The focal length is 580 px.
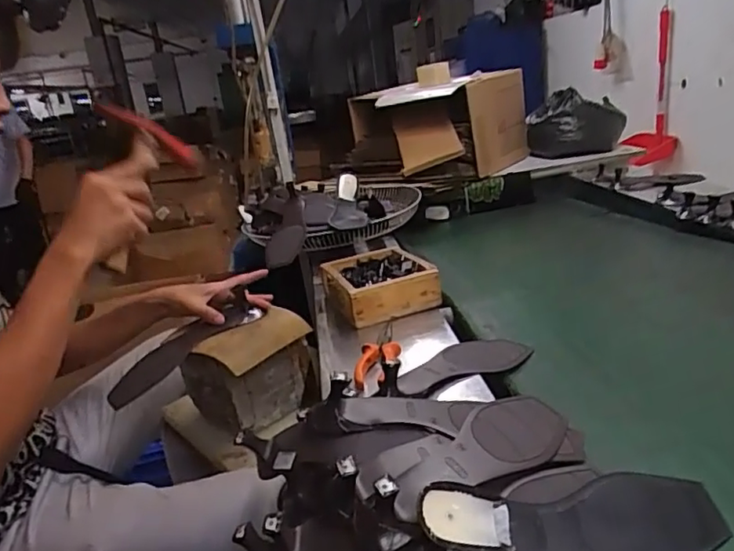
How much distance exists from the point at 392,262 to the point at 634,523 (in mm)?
608

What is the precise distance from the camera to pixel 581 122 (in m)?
1.86

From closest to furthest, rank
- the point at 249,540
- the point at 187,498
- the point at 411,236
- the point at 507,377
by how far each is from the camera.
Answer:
1. the point at 249,540
2. the point at 187,498
3. the point at 507,377
4. the point at 411,236

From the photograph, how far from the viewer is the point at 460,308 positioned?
949mm

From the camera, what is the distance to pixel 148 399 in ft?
3.26

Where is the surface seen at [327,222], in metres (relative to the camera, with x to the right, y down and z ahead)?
(-0.084, -0.113, 1.244)

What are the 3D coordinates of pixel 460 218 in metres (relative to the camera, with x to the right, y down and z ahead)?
(0.283, -0.171, 1.734)

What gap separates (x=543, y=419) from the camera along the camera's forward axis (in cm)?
57.2

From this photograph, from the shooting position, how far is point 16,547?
2.060ft

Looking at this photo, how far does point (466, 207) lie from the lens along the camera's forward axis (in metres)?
1.74

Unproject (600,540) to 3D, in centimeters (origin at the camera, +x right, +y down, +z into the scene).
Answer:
(18.0, 20.3, 43.6)

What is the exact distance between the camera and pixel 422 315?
3.015 ft

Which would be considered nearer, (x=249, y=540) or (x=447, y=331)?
(x=249, y=540)

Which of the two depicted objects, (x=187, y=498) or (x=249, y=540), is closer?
(x=249, y=540)

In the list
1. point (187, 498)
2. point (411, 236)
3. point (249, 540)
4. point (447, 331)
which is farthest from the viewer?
point (411, 236)

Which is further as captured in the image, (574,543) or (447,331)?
(447,331)

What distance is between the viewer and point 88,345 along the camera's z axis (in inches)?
37.88

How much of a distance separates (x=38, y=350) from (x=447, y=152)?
1168 millimetres

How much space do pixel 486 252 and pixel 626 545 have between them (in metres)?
0.88

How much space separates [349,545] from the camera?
18.51 inches

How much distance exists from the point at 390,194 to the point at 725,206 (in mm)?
768

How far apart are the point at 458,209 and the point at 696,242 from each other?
0.75m

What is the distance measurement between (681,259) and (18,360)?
3.298ft
